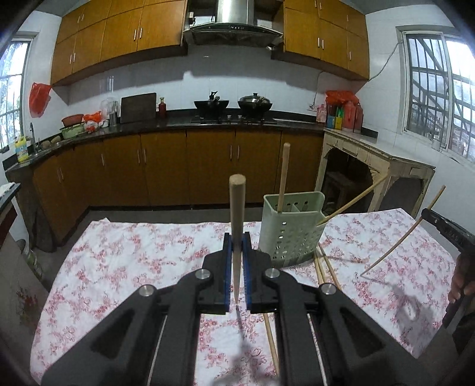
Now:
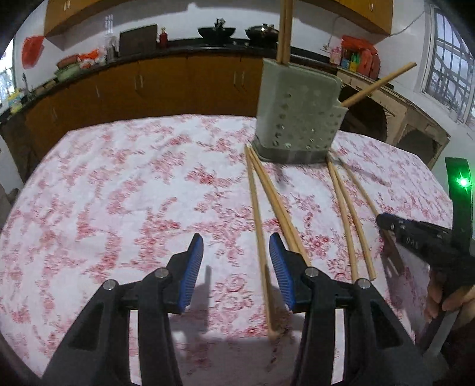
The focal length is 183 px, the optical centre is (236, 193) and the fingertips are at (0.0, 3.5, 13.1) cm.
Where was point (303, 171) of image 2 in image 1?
[295, 272]
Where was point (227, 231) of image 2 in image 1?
[247, 323]
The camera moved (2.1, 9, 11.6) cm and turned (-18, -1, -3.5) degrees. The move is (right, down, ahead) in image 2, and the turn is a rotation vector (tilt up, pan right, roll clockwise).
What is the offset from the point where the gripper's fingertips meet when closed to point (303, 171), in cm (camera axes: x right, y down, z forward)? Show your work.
In image 1: (295, 272)
Lens distortion: too large to triangulate
Estimated depth ≈ 26.2 cm
Right of the camera ≈ 10.1 cm
Down from the camera ≈ -3.3 cm
From the fingertips = (right, down, depth) − fingertips = (10.1, -3.3, 26.2) − (0.0, 3.5, 13.1) = (10.1, -6.8, 13.1) cm
Between the fingers? no
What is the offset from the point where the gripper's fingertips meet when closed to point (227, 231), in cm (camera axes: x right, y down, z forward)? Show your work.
In image 1: (247, 323)
Lens distortion: too large to triangulate
Estimated depth ≈ 18.1 cm
Right of the camera = (x − centre x) × depth / focal length = (227 − 236) × 18.1 / 183 = -0.9 cm
Down from the camera = (y − centre y) × depth / focal length = (231 − 193) × 18.1 / 183 = 3.8 cm
From the fingertips = (right, down, depth) − fingertips = (-0.9, 3.8, 18.1) − (0.0, 3.5, 13.1) = (-0.9, 0.3, 5.0) cm
Between the fingers? no
